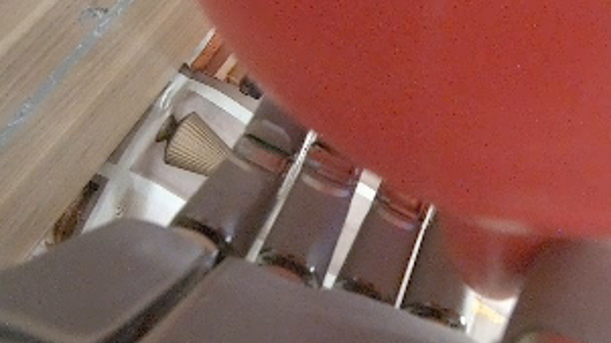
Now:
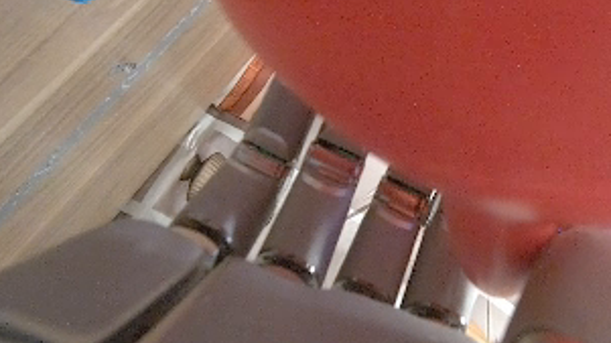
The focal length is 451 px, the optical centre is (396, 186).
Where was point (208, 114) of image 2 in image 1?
[180, 74]
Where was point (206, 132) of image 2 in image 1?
[179, 92]
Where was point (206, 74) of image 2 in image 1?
[177, 27]
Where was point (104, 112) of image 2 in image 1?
[77, 61]
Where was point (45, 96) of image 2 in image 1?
[17, 36]
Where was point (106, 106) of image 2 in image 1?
[78, 54]
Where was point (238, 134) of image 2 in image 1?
[213, 94]
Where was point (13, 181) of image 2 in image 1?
out of view
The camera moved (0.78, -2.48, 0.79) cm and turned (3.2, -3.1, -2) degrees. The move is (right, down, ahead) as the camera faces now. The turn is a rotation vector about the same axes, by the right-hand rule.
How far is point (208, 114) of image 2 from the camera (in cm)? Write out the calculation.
Same point in image 1: (180, 74)
Lens distortion: small, but non-square pixels can throw off triangulation
Depth ~ 66.1 cm
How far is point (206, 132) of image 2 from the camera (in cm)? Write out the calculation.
Same point in image 1: (179, 92)
Lens distortion: small, but non-square pixels can throw off triangulation
Depth ~ 65.3 cm
